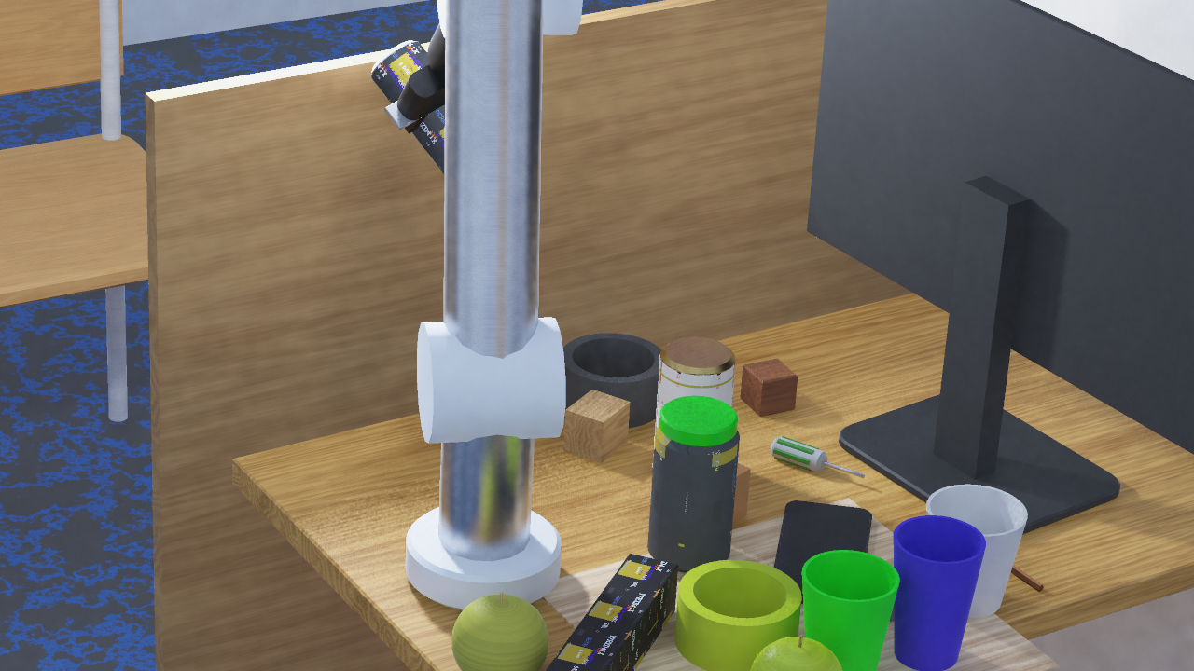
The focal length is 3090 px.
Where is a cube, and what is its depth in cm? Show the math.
Location: (769, 387)
Endpoints: (763, 360), (773, 413)
Apparent size = √((773 − 763)² + (413 − 360)²) = 54 px
True size ≈ 4.9 cm
Distance from the camera = focal length × true size ÷ apparent size = 3090 × 4.9 ÷ 54 = 280.4 cm
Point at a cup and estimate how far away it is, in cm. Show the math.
Location: (849, 605)
Endpoints: (804, 610), (892, 610)
Apparent size = 892 − 804 = 88 px
True size ≈ 6.9 cm
Distance from the camera = focal length × true size ÷ apparent size = 3090 × 6.9 ÷ 88 = 242.3 cm
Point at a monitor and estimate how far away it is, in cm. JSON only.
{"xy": [1012, 229], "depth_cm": 264.4}
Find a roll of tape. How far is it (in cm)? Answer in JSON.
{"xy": [615, 372], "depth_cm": 289.2}
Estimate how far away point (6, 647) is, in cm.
407.2
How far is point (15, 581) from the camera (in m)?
4.216
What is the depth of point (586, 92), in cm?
294.7
